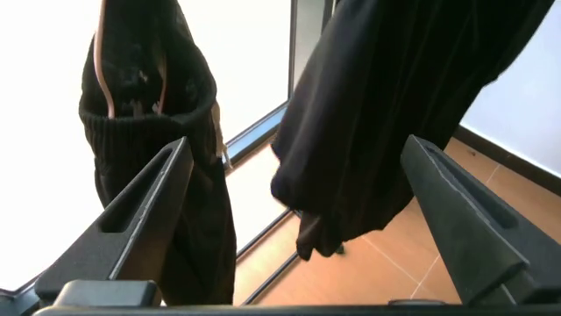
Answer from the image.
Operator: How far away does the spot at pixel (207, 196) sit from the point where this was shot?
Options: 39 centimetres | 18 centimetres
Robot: 39 centimetres
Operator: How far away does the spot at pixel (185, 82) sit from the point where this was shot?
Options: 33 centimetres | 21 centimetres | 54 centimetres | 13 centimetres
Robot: 33 centimetres
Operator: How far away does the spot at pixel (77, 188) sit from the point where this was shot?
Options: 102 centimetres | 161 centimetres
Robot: 102 centimetres
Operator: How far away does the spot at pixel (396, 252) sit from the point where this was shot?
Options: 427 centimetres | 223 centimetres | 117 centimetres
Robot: 117 centimetres
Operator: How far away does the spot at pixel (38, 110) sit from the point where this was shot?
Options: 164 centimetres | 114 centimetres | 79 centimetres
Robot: 79 centimetres
